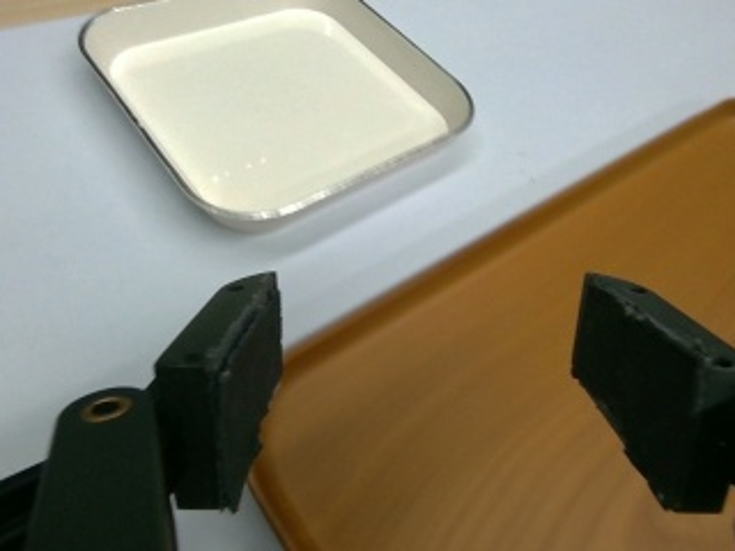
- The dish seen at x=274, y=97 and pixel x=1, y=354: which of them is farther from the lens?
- the dish seen at x=274, y=97
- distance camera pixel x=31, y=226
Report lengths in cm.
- 19.6 cm
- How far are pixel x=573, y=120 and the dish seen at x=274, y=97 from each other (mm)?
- 174 mm
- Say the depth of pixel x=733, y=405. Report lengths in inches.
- 2.6 in
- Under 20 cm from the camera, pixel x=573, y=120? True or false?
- false
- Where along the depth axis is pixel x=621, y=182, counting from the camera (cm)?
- 26.0 cm
